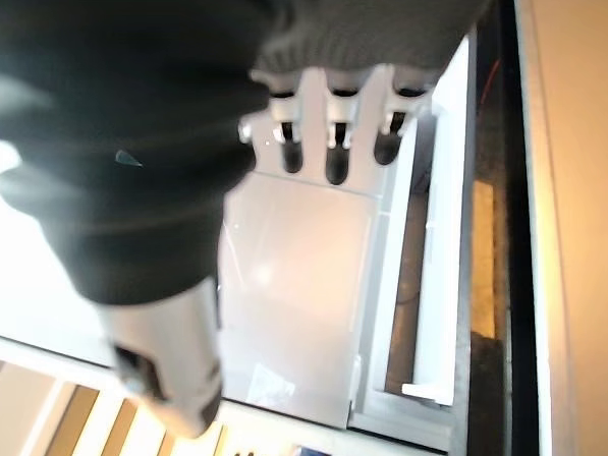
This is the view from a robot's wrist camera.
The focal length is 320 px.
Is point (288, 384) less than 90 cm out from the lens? yes
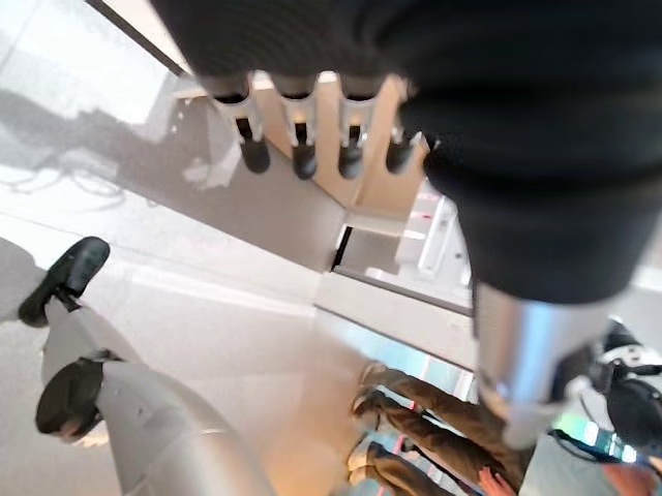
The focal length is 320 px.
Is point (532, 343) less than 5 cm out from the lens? no
